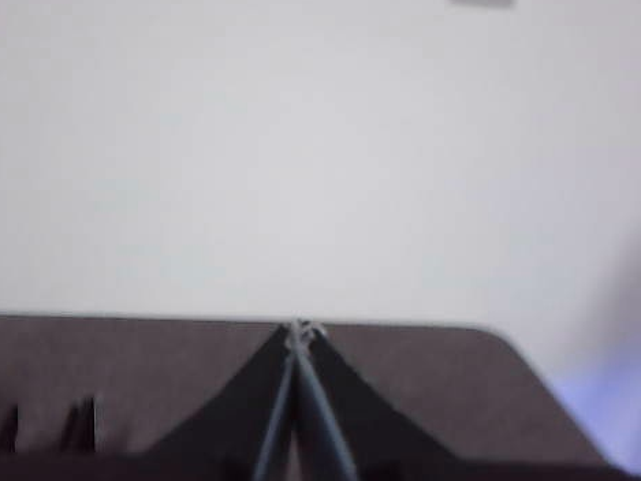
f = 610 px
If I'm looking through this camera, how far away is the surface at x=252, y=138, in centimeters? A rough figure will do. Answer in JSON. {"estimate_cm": 79}
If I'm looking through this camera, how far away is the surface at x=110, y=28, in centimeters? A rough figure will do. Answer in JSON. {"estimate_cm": 73}
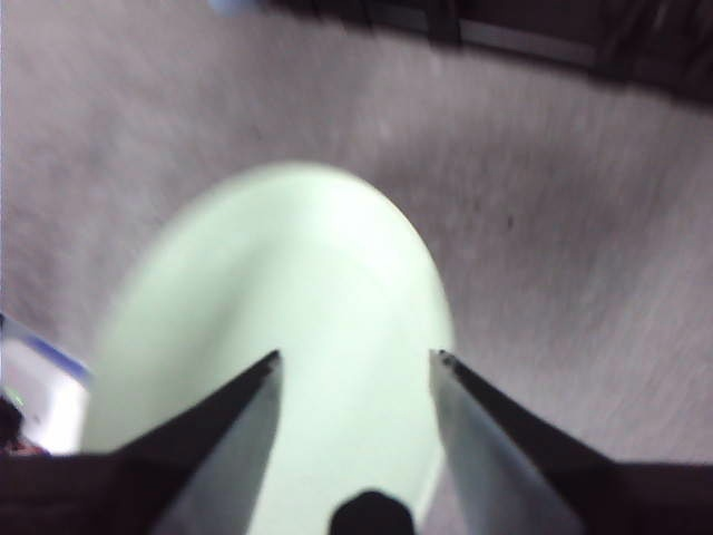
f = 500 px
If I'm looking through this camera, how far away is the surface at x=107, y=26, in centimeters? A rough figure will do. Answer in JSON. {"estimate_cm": 47}
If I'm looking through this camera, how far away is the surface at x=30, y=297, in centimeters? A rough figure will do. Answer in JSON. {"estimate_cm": 50}
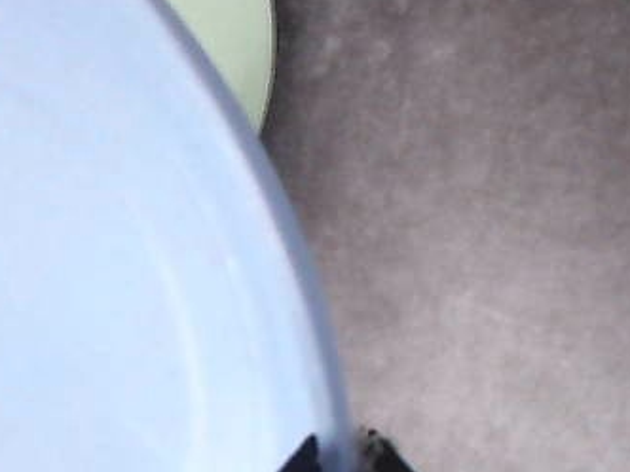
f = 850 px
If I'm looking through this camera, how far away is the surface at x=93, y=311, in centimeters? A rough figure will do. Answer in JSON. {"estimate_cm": 17}
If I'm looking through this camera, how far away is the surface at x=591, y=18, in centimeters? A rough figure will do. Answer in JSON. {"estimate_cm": 30}
